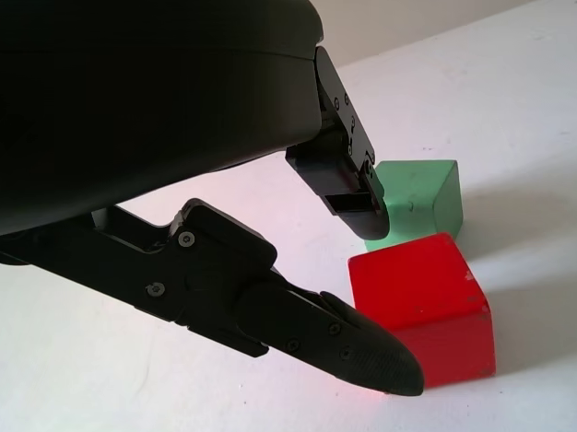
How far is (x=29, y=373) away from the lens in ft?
0.86

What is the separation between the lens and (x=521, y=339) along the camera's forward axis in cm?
15.5

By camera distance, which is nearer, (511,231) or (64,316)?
(511,231)

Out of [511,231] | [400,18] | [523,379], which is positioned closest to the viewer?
[523,379]

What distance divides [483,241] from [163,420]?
0.20 m

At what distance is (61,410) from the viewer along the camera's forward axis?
222 millimetres

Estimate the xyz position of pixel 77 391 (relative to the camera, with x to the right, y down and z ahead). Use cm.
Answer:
(-13.4, 11.2, 22.8)

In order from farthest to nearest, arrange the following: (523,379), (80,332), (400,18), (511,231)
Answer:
(400,18) → (80,332) → (511,231) → (523,379)

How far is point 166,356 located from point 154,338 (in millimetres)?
22

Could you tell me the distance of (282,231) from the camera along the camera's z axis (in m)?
0.28

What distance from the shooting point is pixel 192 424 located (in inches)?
7.15

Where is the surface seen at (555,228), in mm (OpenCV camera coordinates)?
(143, 7, 191)

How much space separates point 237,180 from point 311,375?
238mm

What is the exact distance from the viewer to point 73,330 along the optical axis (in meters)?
0.28

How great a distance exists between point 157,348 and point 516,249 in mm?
221

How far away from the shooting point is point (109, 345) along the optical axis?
0.823 feet

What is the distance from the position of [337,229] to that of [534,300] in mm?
125

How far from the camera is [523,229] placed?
0.20 m

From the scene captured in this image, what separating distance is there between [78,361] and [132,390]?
6.5 centimetres

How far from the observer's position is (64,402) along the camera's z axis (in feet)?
0.74

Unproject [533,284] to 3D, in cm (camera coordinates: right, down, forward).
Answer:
(11.8, 3.3, 17.2)

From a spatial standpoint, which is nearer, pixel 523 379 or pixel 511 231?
pixel 523 379

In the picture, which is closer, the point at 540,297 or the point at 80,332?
the point at 540,297
